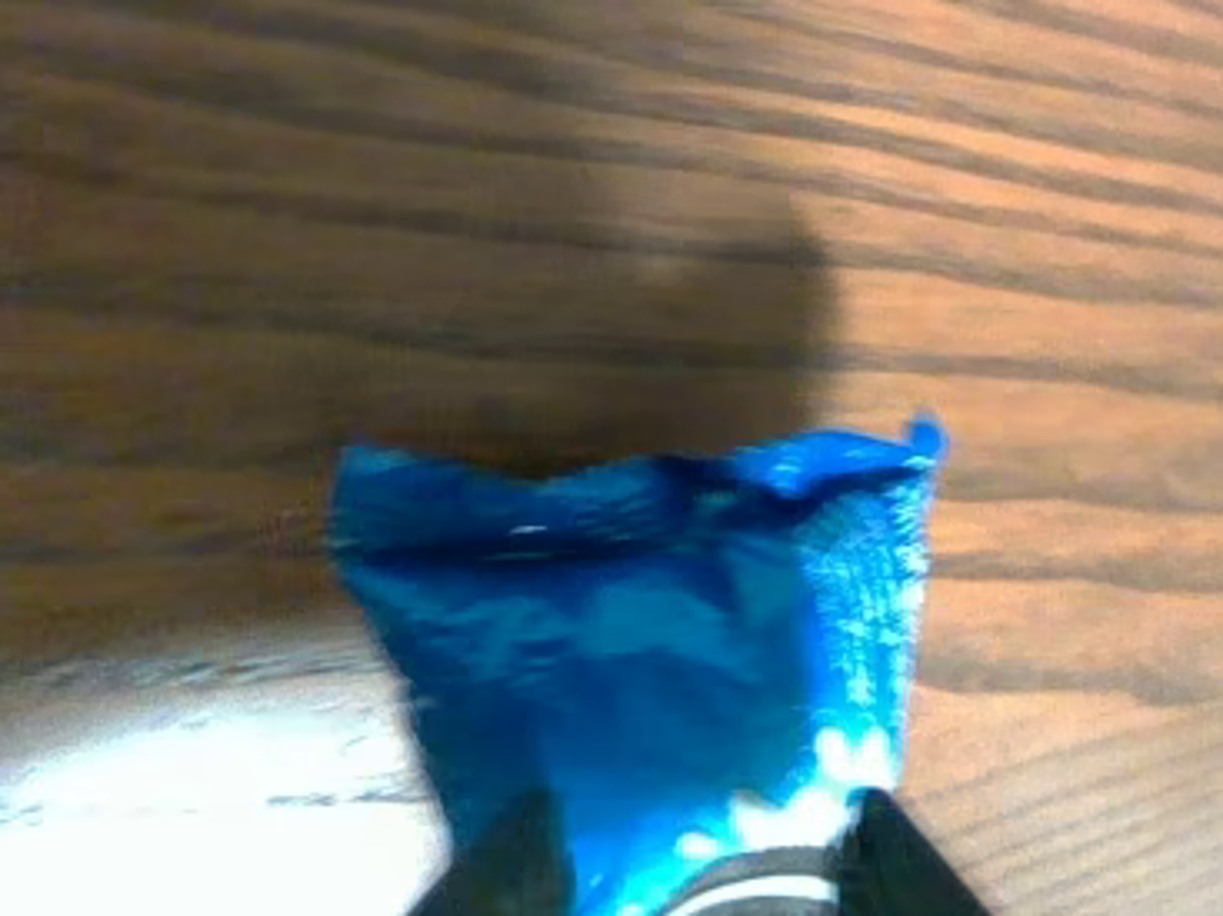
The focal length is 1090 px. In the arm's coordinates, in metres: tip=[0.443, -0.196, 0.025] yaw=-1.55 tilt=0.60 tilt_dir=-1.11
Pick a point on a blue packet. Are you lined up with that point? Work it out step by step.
Blue packet: pixel (641, 614)
Where the gripper would land if lowered straight down: (682, 843)
Error right in the picture ≈ 0.001 m
Error up in the picture ≈ 0.018 m
Picture right, in the arm's axes = (cos(yaw), sin(yaw)) = (cos(-1.55), sin(-1.55)) = (0.021, -1.000)
Picture up, in the arm's axes = (-sin(yaw), cos(yaw)) = (1.000, 0.021)
Move = error right * picture right + error up * picture up = 0.001 * (0.021, -1.000) + 0.018 * (1.000, 0.021) = (0.018, -0.001) m
New position = tip + move = (0.443, -0.196) + (0.018, -0.001) = (0.461, -0.197) m
Length of the move = sqrt(0.018^2 + (-0.001)^2) = 0.018 m
Lined up (within 0.02 m)? 0.018 < 0.02, so yes
